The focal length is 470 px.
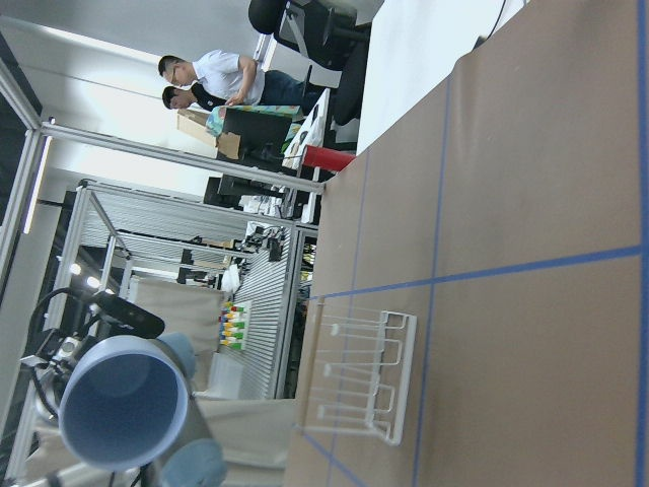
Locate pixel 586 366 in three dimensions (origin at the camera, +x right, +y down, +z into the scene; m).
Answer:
(0.280, 0.134, 0.499)

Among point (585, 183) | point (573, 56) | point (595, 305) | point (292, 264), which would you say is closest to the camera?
point (595, 305)

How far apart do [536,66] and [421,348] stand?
48.9cm

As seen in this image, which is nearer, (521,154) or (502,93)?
(521,154)

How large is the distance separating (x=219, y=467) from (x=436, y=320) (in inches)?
16.43

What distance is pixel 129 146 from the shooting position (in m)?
1.458

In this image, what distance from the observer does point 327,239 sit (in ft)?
5.011

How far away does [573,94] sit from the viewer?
22.90 inches

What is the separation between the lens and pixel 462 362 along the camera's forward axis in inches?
28.03

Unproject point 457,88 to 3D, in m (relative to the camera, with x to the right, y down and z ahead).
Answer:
(0.247, -0.284, 0.867)

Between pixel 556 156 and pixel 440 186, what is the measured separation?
0.940ft

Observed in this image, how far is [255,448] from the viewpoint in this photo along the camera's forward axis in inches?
73.31

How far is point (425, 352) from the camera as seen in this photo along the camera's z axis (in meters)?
0.821

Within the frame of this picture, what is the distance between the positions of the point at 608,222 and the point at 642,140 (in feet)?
0.292

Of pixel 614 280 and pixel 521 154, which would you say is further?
pixel 521 154

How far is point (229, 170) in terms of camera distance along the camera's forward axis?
1549mm

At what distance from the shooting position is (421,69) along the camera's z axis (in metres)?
1.250

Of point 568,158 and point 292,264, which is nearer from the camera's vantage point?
point 568,158

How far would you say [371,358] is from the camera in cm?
102.2

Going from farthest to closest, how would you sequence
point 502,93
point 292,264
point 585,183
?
1. point 292,264
2. point 502,93
3. point 585,183

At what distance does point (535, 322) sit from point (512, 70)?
38.5cm

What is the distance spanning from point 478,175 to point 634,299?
0.346 m

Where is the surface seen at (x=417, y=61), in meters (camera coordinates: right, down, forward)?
(0.255, -0.497, 1.289)
